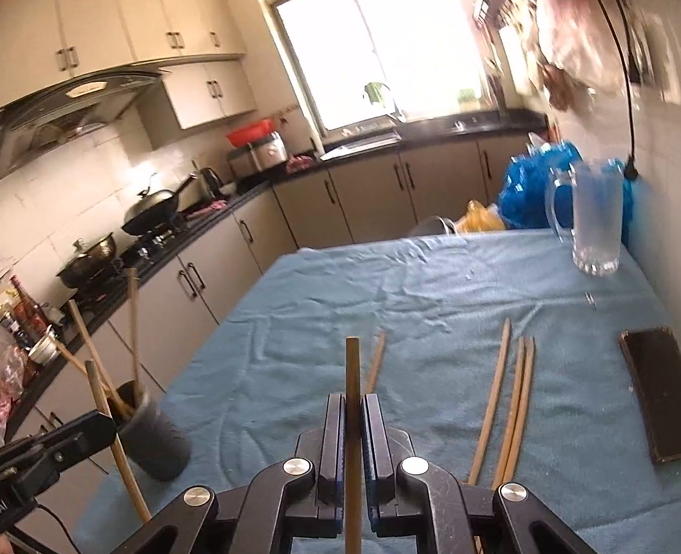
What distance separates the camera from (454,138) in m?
1.28

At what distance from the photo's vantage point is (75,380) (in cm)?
69.3

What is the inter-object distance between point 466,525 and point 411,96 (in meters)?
2.15

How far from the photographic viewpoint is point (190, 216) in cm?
153.4

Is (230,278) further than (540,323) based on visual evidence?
Yes

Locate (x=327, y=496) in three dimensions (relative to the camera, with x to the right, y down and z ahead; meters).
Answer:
(-0.003, 0.053, 0.064)

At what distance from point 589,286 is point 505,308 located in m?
0.14

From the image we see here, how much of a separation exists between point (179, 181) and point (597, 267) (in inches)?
81.29

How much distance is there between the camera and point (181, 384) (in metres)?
0.44

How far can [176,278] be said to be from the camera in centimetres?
113.2

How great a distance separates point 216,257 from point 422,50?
169.6 centimetres

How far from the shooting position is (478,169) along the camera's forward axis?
4.284 feet

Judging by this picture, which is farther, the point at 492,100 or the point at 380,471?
the point at 492,100

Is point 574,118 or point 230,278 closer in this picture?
point 574,118

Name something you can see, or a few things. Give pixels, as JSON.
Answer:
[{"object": "black phone", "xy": [666, 392]}, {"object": "glass mug", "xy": [590, 215]}]

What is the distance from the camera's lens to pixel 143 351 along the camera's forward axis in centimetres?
95.5

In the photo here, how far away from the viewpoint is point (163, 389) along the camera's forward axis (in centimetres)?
100.3

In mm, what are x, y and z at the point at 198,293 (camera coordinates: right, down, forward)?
(-584, 57, 1227)
